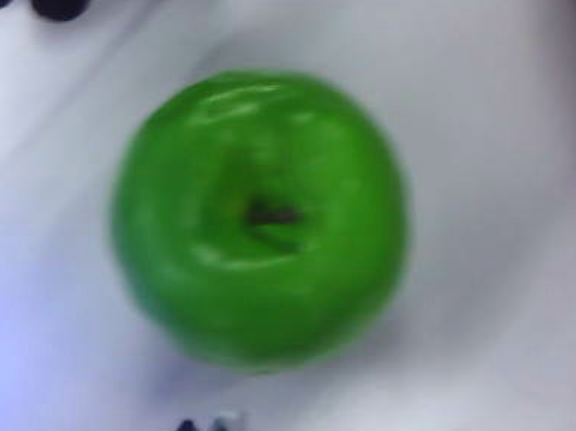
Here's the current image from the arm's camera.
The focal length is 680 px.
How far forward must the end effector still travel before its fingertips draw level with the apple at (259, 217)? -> Close to 7.2 cm.
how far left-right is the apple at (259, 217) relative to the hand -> It comes to 0.6 cm right.
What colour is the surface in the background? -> White or pale grey
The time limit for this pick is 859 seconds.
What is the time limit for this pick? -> The time limit for this pick is 859 seconds.
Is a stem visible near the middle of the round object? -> Yes, a short dark one
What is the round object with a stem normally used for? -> It looks like a fruit, which is normally eaten, though it could be a fake one used for display or practice.
